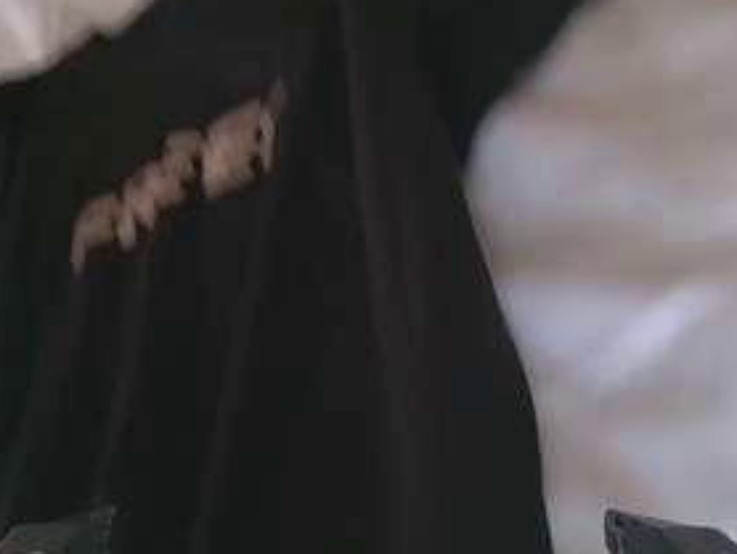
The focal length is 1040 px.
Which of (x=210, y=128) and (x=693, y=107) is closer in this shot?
(x=693, y=107)

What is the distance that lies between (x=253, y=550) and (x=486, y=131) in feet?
0.610

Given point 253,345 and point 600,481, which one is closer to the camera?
point 600,481

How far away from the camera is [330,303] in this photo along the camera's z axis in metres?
0.417

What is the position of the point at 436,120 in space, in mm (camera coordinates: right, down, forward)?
(27, -63, 425)

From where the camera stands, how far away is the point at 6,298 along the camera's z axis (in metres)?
0.603

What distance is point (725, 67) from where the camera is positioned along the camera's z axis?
35.7 centimetres

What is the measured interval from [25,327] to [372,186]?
258 mm

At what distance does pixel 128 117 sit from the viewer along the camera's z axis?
25.91 inches

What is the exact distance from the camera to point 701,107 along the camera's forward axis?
35.6 cm

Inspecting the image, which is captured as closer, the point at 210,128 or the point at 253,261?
the point at 253,261

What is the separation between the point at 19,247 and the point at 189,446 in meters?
0.272

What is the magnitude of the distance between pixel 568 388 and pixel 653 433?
0.036m

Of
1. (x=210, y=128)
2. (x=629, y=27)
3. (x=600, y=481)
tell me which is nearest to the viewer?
(x=600, y=481)

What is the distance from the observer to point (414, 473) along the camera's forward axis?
1.108ft

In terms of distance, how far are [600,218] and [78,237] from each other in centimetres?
34.8

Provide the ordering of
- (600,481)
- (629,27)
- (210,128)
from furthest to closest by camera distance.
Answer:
(210,128) > (629,27) > (600,481)

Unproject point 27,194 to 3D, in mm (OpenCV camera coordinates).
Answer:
(-218, -53, 656)

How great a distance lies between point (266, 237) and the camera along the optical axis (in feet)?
1.446

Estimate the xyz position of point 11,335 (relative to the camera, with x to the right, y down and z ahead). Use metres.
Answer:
(-0.204, 0.033, 0.582)

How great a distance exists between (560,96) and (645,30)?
0.126ft

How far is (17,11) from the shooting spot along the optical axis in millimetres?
946

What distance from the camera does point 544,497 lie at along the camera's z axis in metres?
0.324
